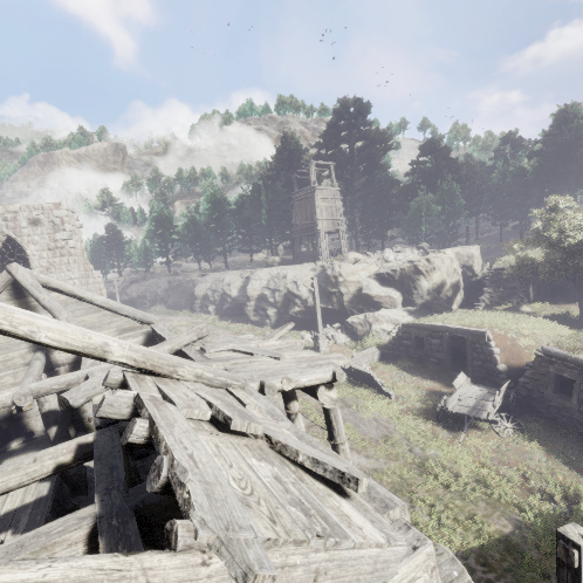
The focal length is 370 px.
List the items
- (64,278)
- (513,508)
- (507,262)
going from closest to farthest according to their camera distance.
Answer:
(513,508)
(64,278)
(507,262)

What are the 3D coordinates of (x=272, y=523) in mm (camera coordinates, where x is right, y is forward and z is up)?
(-149, 2767, -1760)

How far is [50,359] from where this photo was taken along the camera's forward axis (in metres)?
13.6

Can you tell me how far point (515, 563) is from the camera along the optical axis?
884 cm

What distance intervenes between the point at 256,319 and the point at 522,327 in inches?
772

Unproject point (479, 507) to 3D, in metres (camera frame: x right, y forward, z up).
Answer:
(5.30, 10.55, -6.13)

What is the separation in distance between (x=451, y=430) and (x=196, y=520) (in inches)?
568

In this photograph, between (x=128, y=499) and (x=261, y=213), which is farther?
(x=261, y=213)

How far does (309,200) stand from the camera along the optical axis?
34474 mm

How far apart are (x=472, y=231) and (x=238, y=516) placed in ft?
260

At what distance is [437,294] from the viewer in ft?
87.6

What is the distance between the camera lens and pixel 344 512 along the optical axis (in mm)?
3444

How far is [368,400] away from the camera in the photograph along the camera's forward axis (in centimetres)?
1710

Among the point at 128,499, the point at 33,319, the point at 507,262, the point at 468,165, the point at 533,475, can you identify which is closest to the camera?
the point at 128,499

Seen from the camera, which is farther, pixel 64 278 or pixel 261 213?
pixel 261 213

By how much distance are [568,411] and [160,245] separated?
177 ft

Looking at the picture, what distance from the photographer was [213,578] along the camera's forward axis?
2165mm

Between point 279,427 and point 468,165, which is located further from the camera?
point 468,165

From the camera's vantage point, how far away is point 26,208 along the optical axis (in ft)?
63.5

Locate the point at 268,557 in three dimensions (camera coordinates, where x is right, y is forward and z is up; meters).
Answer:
(-0.15, 2.37, -1.73)

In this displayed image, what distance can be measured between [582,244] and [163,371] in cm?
2194

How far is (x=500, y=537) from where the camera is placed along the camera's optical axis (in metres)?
9.54

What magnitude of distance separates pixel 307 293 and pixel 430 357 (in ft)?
37.2
